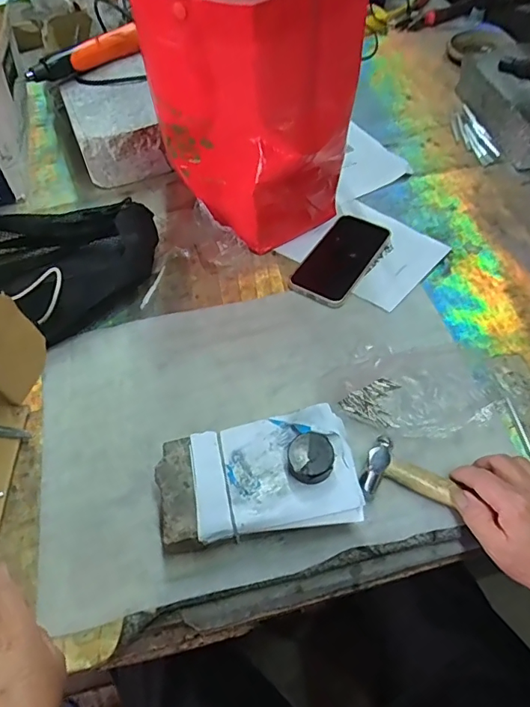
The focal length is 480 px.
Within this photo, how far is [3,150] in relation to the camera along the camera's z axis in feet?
2.049

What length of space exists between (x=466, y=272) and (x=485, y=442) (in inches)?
8.88

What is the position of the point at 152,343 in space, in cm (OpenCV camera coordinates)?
(-12.6, -1.1, 53.9)

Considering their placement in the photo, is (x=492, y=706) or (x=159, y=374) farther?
(x=159, y=374)

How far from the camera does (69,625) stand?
0.380 m

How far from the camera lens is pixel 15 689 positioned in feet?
0.976

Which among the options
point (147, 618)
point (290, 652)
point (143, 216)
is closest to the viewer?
point (147, 618)

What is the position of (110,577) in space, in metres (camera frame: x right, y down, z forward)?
(-0.130, 0.189, 0.406)

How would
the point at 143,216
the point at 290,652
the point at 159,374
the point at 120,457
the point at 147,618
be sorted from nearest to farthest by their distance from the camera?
the point at 147,618 < the point at 120,457 < the point at 159,374 < the point at 143,216 < the point at 290,652

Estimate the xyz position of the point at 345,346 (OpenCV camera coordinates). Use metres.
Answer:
(0.088, -0.008, 0.527)

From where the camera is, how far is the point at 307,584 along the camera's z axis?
401mm

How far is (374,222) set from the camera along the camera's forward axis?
2.081 feet

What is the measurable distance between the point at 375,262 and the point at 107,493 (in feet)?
1.316

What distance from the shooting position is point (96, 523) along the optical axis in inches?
17.00

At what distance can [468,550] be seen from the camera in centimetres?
41.2

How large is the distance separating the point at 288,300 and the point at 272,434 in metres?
0.188

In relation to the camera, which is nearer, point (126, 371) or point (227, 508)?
point (227, 508)

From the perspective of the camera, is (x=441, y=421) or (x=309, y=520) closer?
(x=309, y=520)

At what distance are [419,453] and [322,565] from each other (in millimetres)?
151

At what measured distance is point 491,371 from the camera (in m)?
0.492

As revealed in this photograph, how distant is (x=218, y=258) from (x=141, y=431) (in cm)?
24.2

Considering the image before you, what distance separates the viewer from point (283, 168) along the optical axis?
0.526 metres

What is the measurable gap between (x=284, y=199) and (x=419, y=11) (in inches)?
27.38
